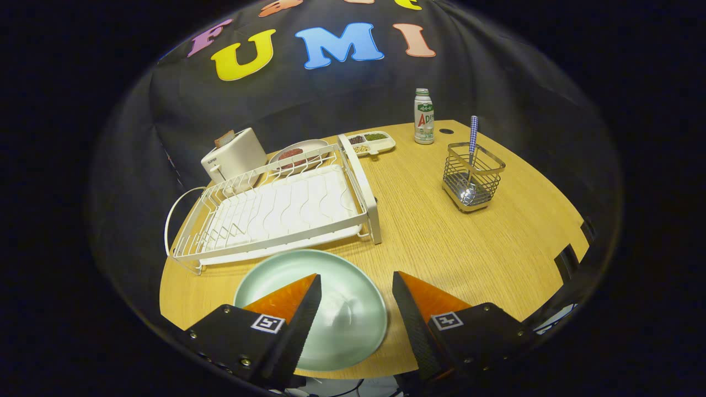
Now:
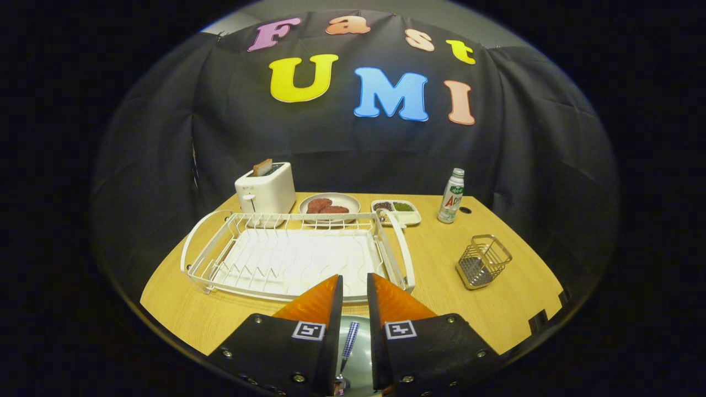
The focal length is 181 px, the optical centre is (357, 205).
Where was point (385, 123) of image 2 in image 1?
[340, 68]
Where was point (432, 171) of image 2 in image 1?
[402, 102]
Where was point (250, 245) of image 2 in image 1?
[226, 211]
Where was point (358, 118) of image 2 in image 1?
[310, 70]
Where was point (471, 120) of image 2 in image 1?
[431, 53]
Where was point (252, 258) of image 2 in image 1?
[231, 223]
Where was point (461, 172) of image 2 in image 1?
[424, 90]
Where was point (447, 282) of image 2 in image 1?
[435, 206]
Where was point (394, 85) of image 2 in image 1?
[339, 36]
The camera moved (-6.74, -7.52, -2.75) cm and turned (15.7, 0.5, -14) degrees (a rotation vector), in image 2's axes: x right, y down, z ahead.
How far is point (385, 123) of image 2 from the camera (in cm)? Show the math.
Same point in image 1: (340, 68)
Lens distortion: too large to triangulate
Depth ~ 73.1 cm
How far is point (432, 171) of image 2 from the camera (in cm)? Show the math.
Same point in image 1: (402, 102)
Lens distortion: too large to triangulate
Depth ~ 84.9 cm
